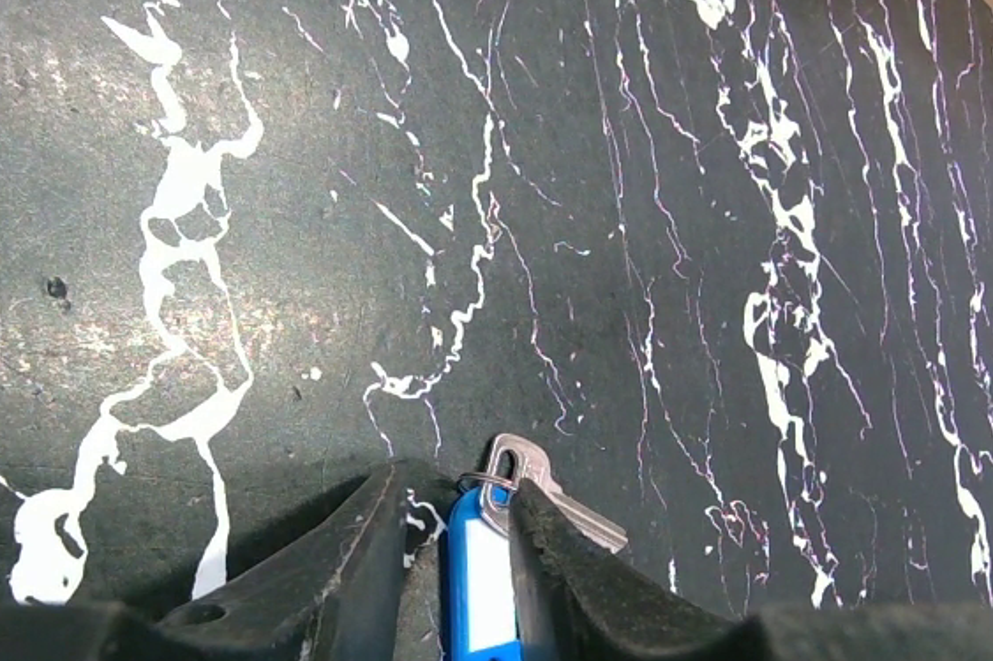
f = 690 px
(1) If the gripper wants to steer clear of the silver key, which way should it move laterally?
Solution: left
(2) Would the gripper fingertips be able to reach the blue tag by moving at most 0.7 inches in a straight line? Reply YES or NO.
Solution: NO
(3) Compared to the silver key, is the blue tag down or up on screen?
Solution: down
